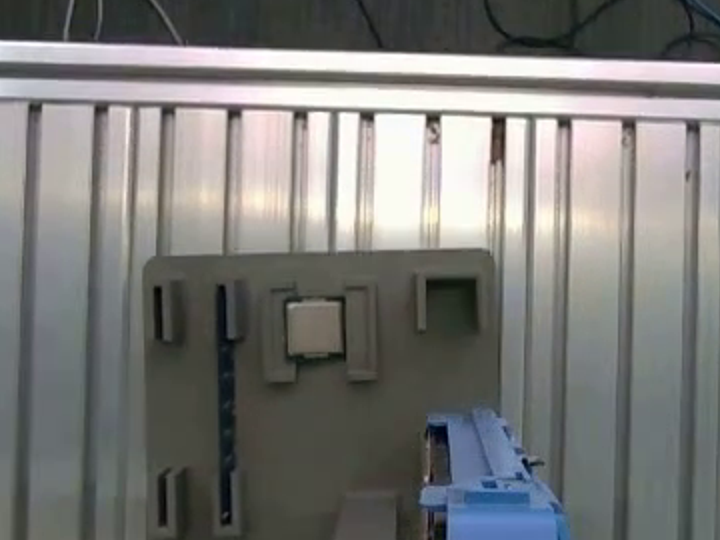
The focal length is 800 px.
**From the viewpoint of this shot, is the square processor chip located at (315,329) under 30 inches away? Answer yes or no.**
yes

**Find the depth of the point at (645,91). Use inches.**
18.9

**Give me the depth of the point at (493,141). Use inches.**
19.1

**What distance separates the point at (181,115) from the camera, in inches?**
19.5

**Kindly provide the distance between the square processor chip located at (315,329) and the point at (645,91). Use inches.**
9.8

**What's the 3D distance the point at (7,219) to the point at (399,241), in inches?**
9.3

